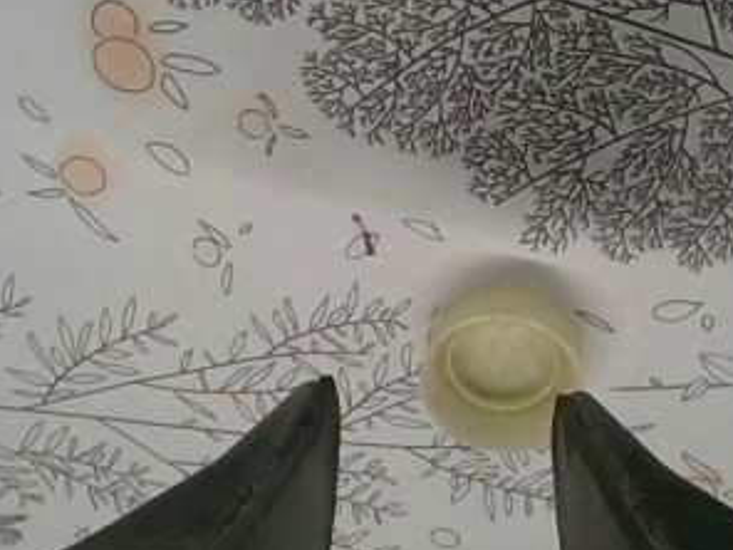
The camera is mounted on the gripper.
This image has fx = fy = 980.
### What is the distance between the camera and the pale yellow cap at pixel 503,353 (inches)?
7.3 in

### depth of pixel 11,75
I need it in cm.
18.0 cm

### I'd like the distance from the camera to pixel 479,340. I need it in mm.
186 mm

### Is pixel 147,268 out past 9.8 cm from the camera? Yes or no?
Yes

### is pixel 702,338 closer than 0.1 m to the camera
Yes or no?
No

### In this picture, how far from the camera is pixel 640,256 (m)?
0.173 m

